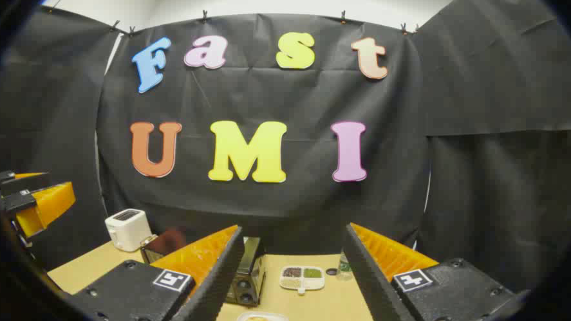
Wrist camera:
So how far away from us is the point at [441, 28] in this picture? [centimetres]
About 59.7 centimetres
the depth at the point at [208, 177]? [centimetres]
About 90.8 centimetres
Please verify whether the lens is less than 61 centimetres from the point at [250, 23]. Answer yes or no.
No
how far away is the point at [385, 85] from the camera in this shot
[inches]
About 35.1 inches
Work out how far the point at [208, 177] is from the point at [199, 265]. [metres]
About 0.872 metres
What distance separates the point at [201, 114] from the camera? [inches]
About 35.4 inches
